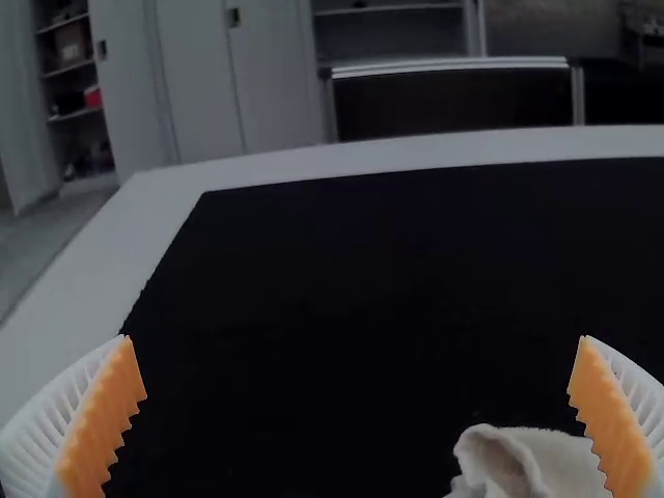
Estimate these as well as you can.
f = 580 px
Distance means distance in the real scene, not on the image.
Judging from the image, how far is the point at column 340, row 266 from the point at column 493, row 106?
1164 mm

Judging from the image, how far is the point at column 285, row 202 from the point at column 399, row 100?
918 mm

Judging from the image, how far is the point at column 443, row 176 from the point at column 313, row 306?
373 mm

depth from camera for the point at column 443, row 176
828 mm

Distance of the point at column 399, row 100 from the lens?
1598 mm

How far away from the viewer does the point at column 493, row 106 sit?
1594 mm

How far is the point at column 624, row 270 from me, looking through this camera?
534 mm

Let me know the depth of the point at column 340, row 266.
604 mm

